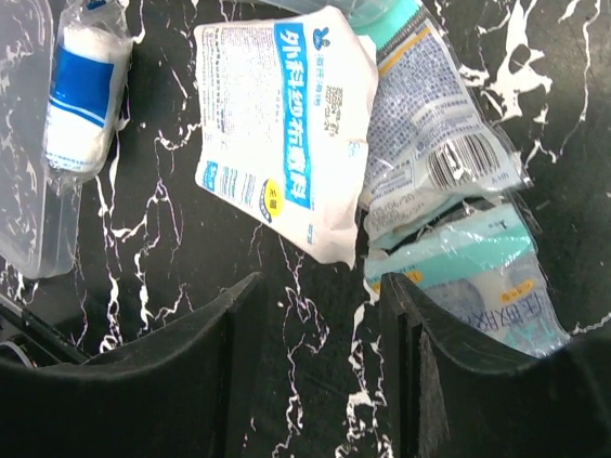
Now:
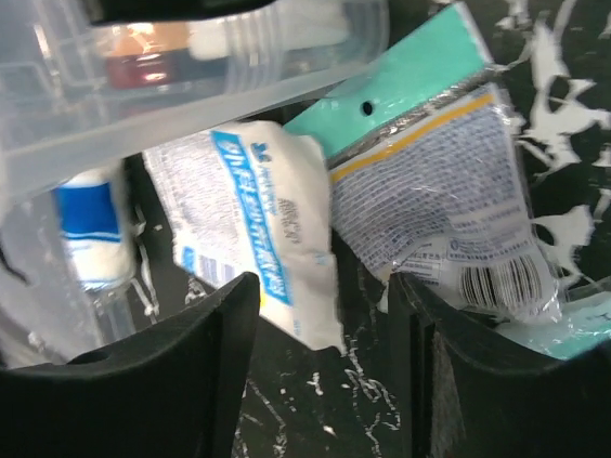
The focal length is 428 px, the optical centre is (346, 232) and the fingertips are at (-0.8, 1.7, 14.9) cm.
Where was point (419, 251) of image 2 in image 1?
[393, 170]
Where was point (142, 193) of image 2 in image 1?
[137, 91]
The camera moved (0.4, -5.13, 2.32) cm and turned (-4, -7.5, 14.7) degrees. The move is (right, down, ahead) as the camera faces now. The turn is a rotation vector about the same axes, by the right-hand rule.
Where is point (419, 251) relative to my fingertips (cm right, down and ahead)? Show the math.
Match in image 1: (393, 170)
Lens distortion: small
With the camera's turn undone = (393, 170) rotated by (4, 7.5, -14.7) degrees = (429, 120)
Shift in y = 120 - 251 = -131 px
Pixels from centre = 120 - 232 = -112 px
Depth = (focal length × move down - pixels from centre × move ahead) / shift = (428 × (-5.13) - (-112) × 2.32) / (-131) = (-2195.64 - (-259.84)) / (-131) = -1935.8 / (-131) = 14.8 cm
Right of the camera = (x - centre x) × depth / focal length = (419 - 346) × 14.8 / 428 = 2.5 cm
Down from the camera = (y - centre y) × depth / focal length = (251 - 232) × 14.8 / 428 = 0.7 cm
Offset = (right, down, depth) - fingertips = (2.5, 0.7, 14.8) - (-0.8, 1.7, 14.9) = (3.3, -1.0, -0.1) cm
Between the fingers? maybe
